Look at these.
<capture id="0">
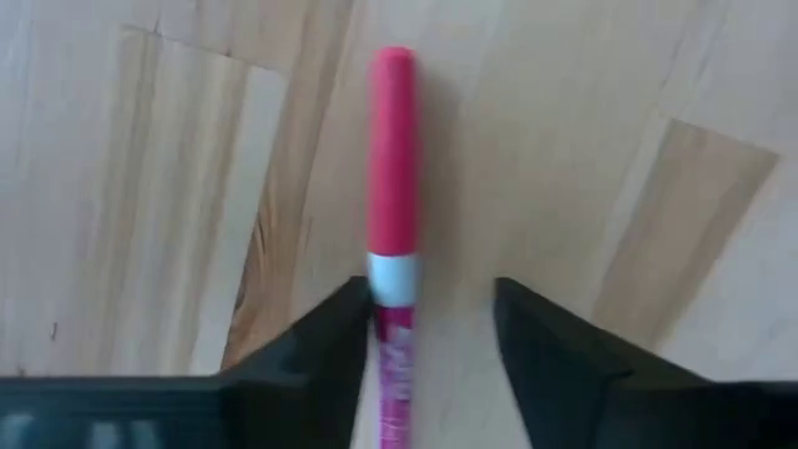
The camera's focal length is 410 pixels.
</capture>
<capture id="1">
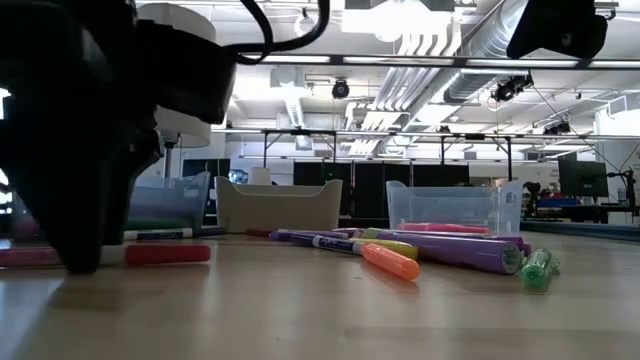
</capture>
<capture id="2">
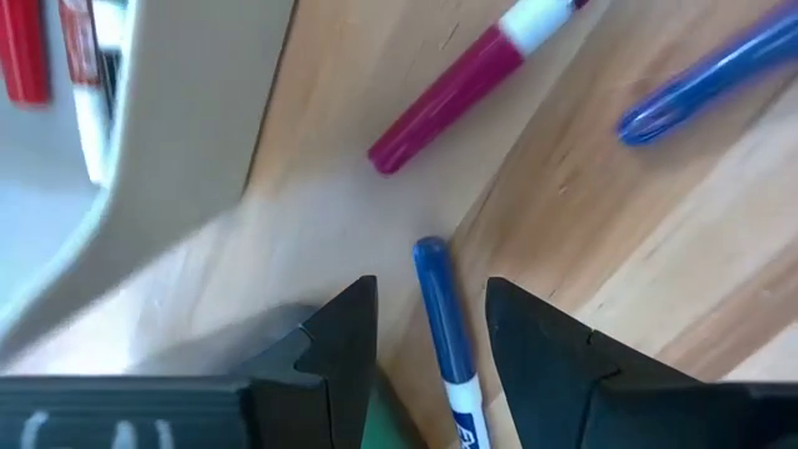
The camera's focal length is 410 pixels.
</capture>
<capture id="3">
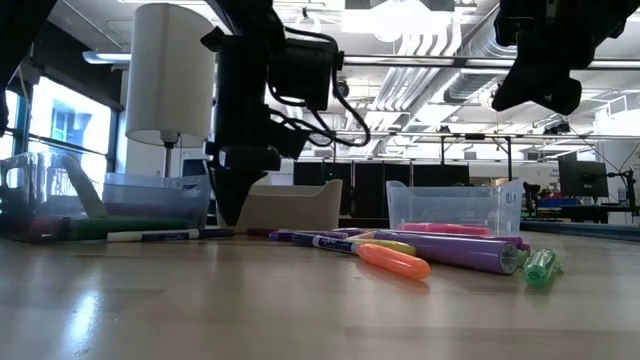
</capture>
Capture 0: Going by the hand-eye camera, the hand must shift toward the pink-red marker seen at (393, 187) up.
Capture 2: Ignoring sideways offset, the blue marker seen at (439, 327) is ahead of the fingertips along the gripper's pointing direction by 9 mm.
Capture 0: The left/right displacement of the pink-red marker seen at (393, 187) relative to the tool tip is 11 mm to the left.
